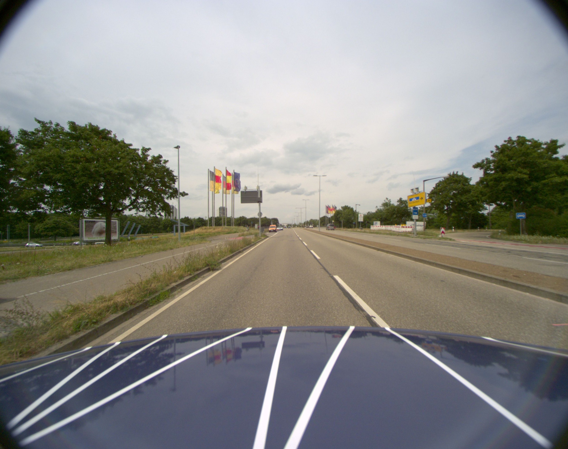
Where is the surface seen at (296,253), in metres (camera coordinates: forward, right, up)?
(11.64, 0.67, -1.54)

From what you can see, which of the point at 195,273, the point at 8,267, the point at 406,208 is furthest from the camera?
the point at 406,208

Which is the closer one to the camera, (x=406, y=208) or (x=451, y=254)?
(x=451, y=254)

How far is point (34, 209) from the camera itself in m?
20.4

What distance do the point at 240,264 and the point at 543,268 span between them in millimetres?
11117

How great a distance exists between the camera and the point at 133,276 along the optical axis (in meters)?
6.33

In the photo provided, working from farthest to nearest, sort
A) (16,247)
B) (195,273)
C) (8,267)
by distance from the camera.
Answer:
(16,247) → (8,267) → (195,273)

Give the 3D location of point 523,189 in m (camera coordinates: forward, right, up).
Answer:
(22.20, 26.53, 4.19)

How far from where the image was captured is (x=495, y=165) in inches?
881

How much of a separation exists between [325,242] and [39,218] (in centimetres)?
3174

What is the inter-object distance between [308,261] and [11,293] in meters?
8.66

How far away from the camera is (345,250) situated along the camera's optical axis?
11.9 meters

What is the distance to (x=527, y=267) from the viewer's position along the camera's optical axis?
702 cm

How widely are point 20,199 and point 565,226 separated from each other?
53820 millimetres

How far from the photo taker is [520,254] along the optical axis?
10371 mm

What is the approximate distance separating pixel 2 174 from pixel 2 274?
2084cm

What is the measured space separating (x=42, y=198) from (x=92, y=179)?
7.28m

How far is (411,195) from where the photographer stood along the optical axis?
23.0m

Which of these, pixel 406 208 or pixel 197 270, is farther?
pixel 406 208

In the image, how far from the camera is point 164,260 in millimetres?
9079

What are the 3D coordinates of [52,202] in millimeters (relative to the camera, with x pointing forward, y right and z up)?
(21089, -24598, 2572)

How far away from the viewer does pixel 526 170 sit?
24634 millimetres

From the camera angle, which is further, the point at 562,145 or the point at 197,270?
the point at 562,145
